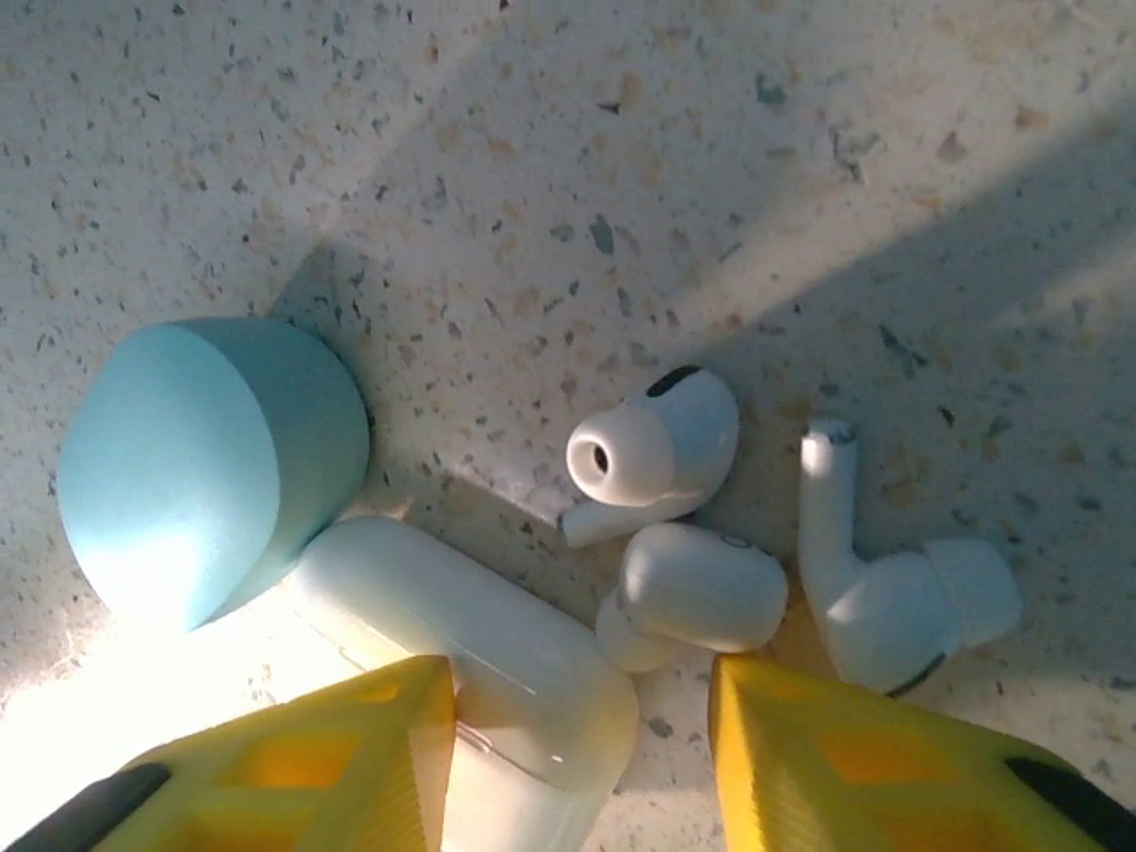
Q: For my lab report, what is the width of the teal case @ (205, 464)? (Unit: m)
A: about 0.057 m
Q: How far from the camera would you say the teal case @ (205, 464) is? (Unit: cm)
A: about 9.9 cm
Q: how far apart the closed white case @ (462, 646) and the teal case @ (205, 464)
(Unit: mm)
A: about 45 mm
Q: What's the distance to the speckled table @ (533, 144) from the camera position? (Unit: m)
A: about 0.095 m
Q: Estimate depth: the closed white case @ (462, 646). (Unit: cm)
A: about 9.9 cm
